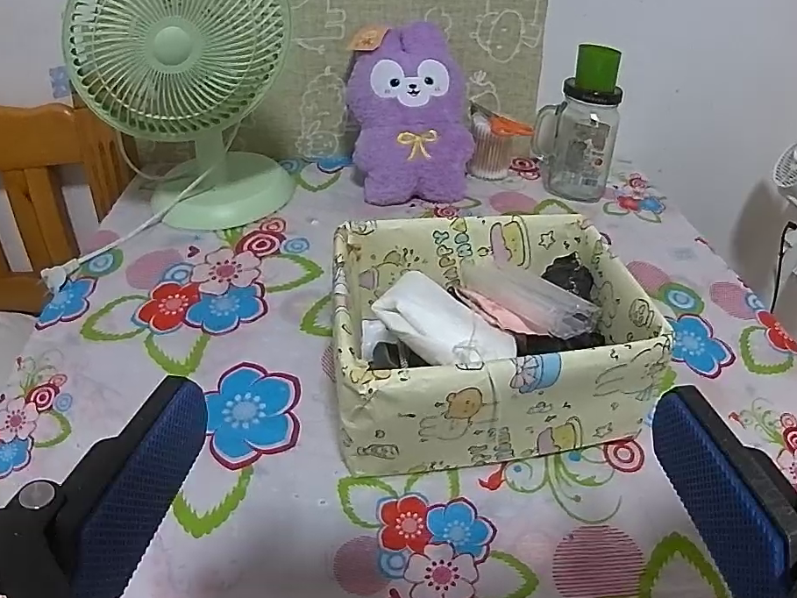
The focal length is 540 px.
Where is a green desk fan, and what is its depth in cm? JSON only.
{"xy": [179, 70], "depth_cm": 41.6}
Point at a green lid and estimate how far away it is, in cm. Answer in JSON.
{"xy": [599, 67], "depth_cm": 57.2}
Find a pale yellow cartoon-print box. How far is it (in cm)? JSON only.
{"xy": [497, 400], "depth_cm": 27.2}
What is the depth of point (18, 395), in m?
0.317
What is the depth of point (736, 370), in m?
0.395
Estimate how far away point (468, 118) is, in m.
0.699
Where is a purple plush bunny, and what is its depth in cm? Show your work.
Location: (409, 122)
Opposite edges: (354, 122), (469, 108)
Size in the image = √((469 - 354)² + (122 - 108)²) = 116 px
Physical size ≈ 13.4 cm
Distance from the camera = focal length × physical size / size in the image = 540 × 13.4 / 116 = 62.4 cm
